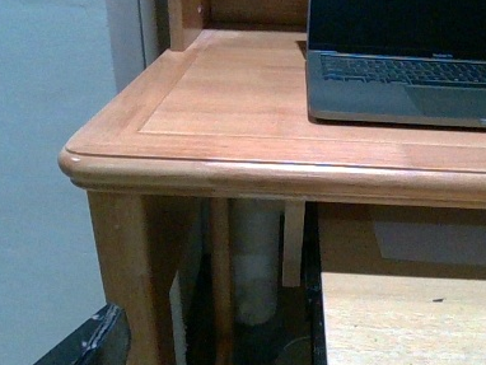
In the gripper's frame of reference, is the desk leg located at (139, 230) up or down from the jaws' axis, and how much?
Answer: down by 11.5 cm
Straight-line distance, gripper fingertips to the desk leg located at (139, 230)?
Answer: 28.0 cm
